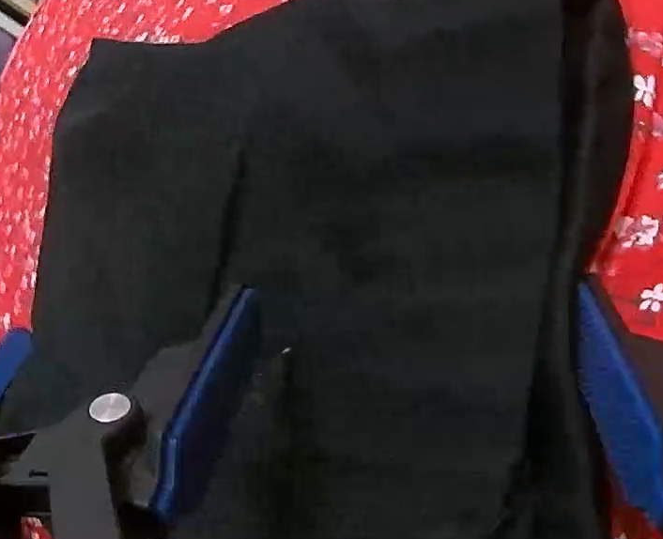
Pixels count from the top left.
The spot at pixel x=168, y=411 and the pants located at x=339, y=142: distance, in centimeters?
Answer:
10.8 cm
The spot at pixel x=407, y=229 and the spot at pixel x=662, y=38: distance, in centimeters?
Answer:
10.0 cm
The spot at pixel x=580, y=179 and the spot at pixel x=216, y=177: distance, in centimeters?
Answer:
12.9 cm
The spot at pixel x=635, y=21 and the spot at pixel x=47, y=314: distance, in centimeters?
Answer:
29.8 cm
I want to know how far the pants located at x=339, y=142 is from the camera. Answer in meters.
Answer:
0.172 m
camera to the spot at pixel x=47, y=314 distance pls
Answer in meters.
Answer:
0.283 m
